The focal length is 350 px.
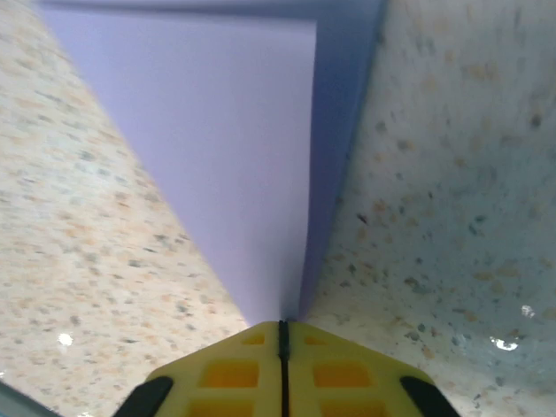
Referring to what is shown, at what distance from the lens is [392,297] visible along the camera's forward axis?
9.0cm

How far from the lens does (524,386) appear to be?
8.3cm

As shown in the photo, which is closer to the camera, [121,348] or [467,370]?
[467,370]

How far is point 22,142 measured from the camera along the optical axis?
126 mm

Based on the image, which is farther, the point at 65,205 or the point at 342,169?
the point at 65,205

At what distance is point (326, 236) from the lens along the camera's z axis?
0.091 m

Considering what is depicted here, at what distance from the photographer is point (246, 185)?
9.1cm

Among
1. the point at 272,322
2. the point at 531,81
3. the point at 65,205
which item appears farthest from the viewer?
the point at 65,205

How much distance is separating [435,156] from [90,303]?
134mm

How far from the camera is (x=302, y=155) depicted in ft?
0.281

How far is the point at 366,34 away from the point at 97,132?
0.283 ft

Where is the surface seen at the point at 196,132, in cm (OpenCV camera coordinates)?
(-2.2, -2.0, 9.3)

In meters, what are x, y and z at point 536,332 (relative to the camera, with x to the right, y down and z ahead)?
(0.060, 0.029, 0.079)

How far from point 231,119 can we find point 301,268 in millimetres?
42

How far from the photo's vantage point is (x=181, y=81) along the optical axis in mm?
92

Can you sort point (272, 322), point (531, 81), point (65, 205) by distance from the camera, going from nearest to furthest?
point (531, 81), point (272, 322), point (65, 205)

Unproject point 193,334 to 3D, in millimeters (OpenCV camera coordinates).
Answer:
(-29, 44, 120)

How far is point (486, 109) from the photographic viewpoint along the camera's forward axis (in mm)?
71

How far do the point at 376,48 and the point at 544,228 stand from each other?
5.3cm

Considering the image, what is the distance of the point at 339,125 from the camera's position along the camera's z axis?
3.22 inches

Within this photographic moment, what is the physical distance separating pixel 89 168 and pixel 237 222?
0.061 metres

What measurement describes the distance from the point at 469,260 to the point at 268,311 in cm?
5.2

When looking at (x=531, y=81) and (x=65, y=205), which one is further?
(x=65, y=205)
